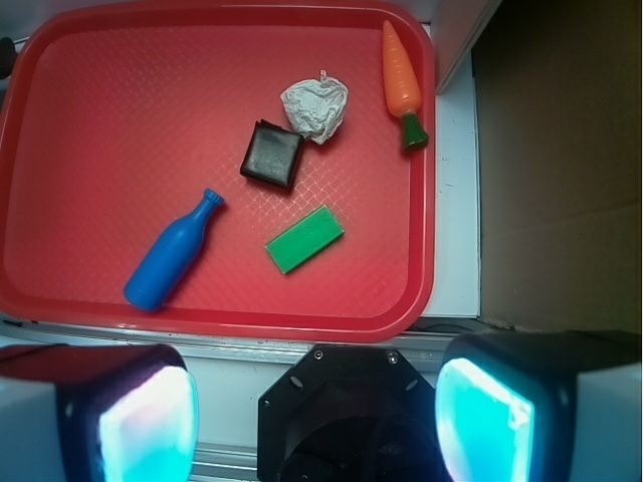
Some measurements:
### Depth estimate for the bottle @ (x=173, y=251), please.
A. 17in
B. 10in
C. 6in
B

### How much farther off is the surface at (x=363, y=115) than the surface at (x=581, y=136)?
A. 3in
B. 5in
B

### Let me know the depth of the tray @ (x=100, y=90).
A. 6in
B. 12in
B

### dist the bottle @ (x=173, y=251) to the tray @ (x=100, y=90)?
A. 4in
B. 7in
B

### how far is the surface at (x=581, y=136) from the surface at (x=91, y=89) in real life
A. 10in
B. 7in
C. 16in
C

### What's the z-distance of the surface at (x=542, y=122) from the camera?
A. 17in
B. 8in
B

